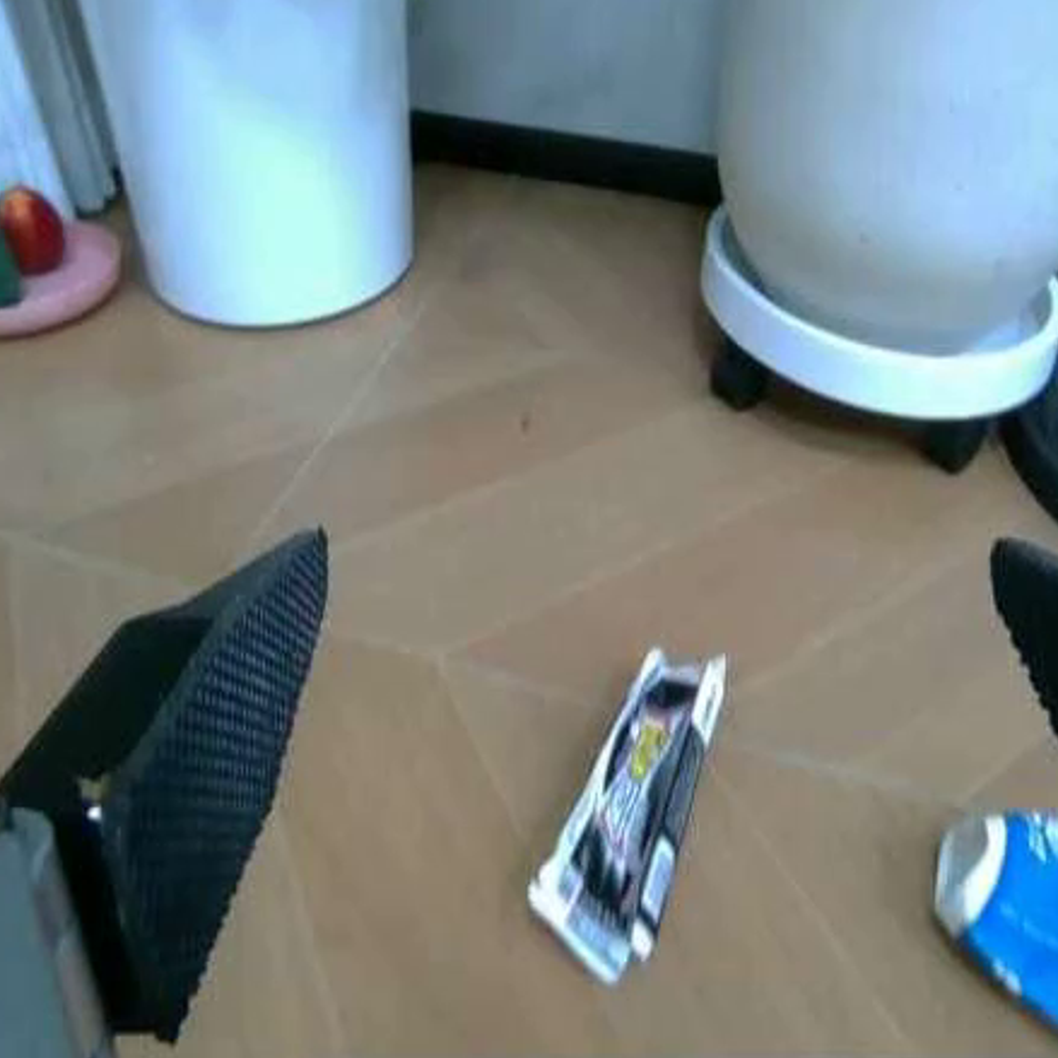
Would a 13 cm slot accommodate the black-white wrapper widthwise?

yes

